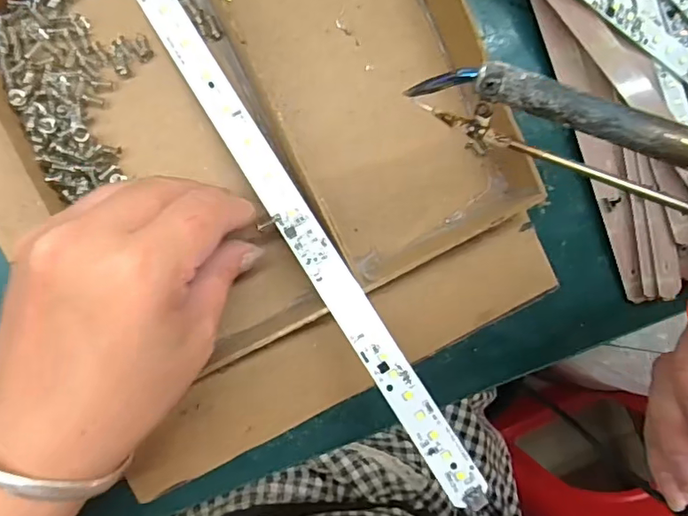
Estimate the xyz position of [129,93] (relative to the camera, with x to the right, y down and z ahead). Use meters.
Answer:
(-0.107, -0.082, 0.252)

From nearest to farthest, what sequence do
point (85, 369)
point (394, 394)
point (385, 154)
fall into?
point (85, 369), point (394, 394), point (385, 154)

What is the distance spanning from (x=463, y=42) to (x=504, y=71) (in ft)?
0.287

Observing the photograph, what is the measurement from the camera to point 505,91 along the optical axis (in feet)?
0.597

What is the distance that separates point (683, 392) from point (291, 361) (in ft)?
0.566

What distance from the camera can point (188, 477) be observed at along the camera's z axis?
0.267 m

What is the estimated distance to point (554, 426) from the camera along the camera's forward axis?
881 mm

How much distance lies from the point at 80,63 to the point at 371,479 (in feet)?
1.018

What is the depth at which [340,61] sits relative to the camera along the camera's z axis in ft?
0.889

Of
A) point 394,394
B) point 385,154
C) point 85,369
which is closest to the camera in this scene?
point 85,369

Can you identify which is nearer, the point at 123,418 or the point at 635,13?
the point at 123,418

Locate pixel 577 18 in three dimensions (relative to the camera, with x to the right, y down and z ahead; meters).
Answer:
(0.123, -0.127, 0.276)

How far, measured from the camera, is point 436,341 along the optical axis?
289 millimetres

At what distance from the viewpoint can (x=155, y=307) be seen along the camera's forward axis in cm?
16.4

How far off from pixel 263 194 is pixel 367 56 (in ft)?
0.314

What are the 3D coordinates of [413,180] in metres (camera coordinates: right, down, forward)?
(0.038, -0.042, 0.283)

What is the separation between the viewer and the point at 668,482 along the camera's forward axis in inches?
8.41

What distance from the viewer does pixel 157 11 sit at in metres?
0.250

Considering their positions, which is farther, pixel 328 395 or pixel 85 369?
pixel 328 395

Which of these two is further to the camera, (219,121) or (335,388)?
(335,388)

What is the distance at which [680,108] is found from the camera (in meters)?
0.291

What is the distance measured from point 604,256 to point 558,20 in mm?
135

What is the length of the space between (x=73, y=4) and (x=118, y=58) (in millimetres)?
32
